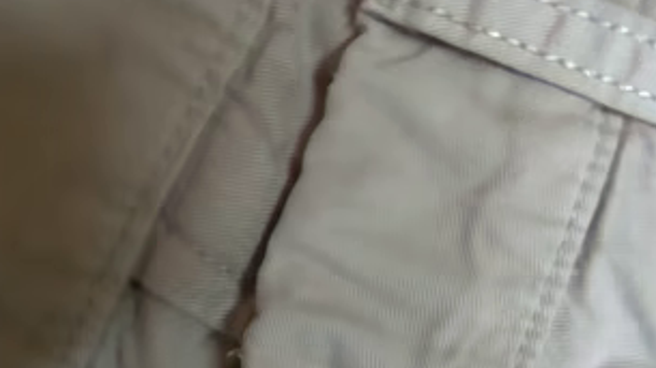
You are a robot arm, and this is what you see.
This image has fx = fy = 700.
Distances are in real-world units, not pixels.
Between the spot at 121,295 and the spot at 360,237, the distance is 3.5 centimetres.
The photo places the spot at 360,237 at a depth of 10.3 centimetres.
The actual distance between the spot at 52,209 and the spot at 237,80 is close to 3.1 centimetres.
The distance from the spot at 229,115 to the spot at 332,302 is 3.1 centimetres.
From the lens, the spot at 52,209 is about 9.3 centimetres away.
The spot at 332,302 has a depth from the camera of 10.2 centimetres.
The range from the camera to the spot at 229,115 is 9.9 centimetres.
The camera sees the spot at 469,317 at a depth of 10.7 centimetres.
